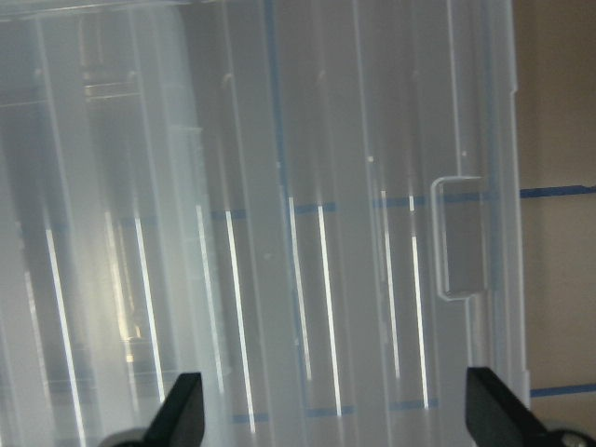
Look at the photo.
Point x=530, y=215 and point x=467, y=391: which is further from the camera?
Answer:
Point x=530, y=215
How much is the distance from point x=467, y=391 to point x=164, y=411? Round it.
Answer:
Approx. 0.10 metres
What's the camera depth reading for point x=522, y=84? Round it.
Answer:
Approx. 0.47 metres
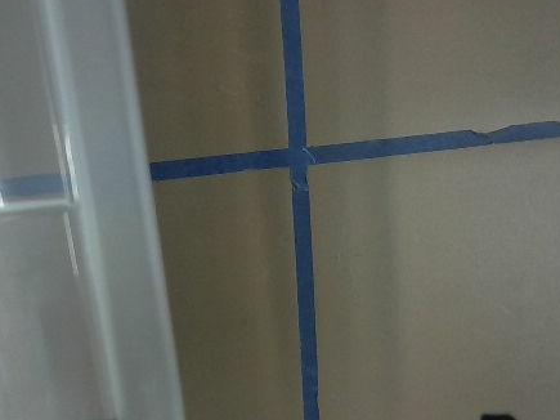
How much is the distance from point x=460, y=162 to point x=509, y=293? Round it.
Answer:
Approx. 0.09 metres
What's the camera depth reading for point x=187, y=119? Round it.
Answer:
Approx. 0.31 metres
